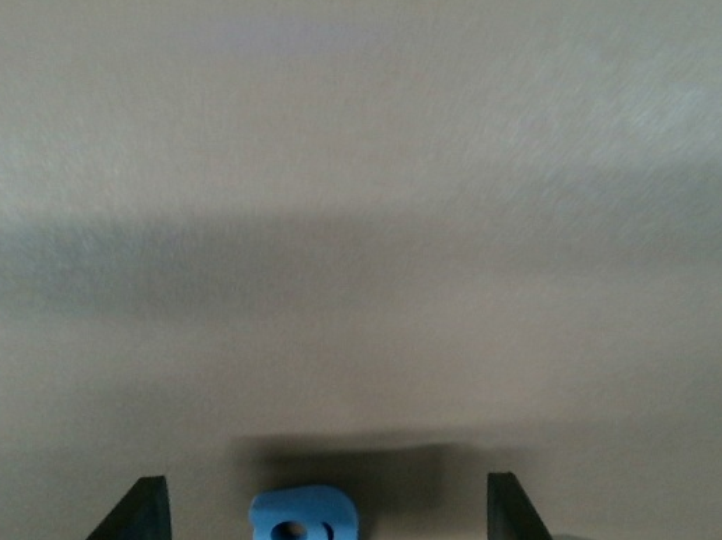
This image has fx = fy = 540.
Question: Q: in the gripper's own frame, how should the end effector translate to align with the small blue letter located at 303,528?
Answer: Left by 0.009 metres, down by 0.019 metres.

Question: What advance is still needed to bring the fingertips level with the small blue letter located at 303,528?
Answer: Around 0.006 metres.

